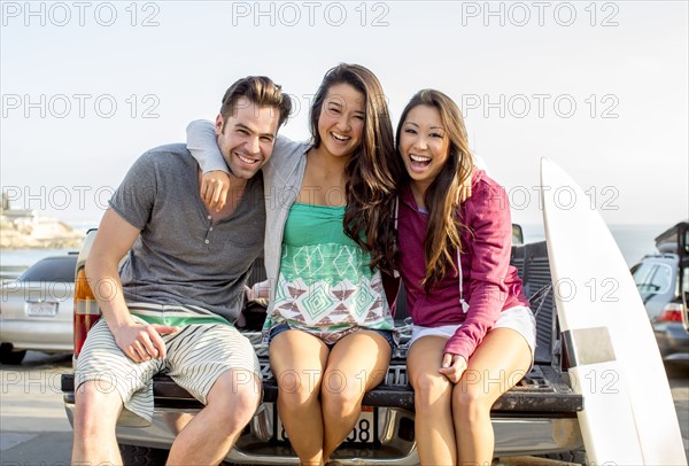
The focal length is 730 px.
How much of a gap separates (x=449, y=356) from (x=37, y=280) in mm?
6699

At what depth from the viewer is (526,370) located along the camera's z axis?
3.10 meters

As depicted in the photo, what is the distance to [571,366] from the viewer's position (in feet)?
10.4

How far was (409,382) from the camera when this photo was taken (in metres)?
3.04

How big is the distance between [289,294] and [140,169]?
0.85 m

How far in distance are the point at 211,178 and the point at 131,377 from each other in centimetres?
88

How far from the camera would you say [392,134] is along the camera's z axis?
337 cm

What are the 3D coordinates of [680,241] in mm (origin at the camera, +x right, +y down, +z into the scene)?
(3836, 98, 8344)

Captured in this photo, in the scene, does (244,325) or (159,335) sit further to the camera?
(244,325)

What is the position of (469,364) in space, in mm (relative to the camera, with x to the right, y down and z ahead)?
(501, 529, 2939)

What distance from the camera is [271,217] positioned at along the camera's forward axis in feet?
10.8

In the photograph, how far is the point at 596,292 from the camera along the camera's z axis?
335cm

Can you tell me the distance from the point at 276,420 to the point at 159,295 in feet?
2.49

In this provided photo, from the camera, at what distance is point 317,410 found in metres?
2.93

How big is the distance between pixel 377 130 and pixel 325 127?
9.2 inches

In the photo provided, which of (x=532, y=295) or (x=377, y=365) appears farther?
(x=532, y=295)

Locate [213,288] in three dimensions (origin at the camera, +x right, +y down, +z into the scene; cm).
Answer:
(-60, 25, 331)

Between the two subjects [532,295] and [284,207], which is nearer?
[284,207]

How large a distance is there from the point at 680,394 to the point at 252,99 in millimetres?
5836

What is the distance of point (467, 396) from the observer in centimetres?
283

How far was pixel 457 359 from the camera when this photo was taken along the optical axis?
2893mm
